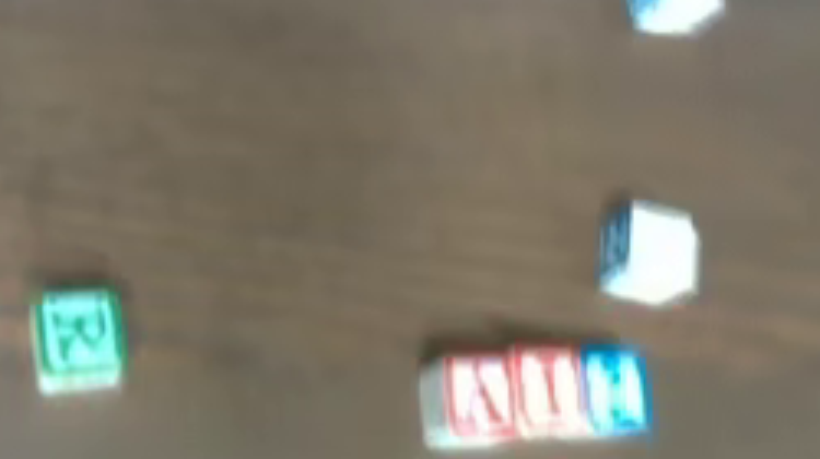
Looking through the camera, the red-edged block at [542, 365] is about 17.2 in away.
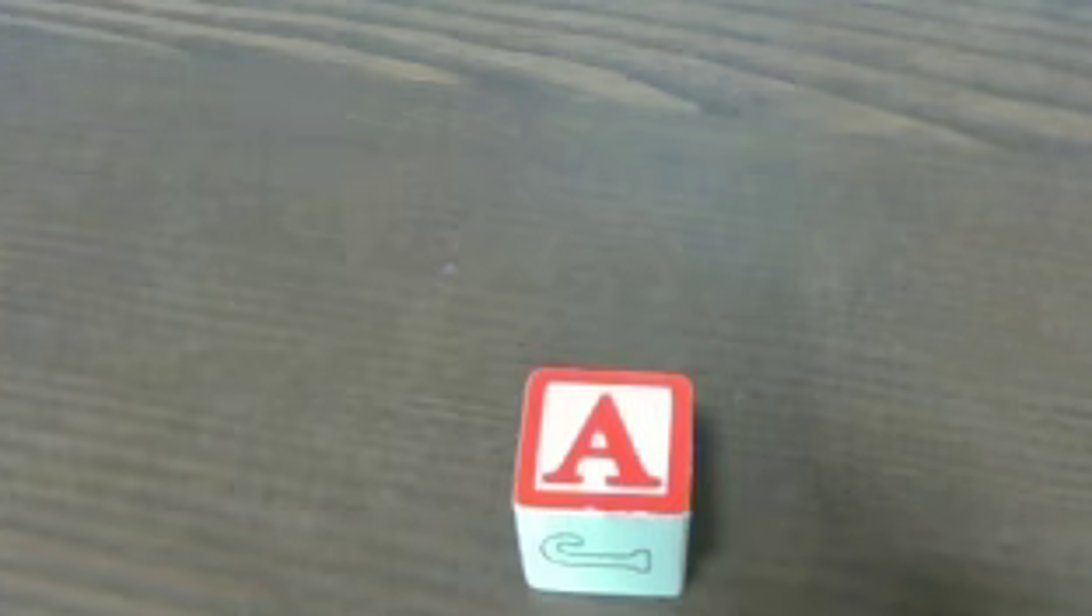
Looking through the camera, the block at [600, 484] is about 7.6 in away.
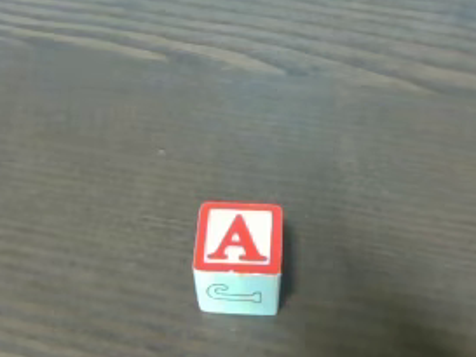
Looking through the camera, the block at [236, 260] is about 7.6 in away.
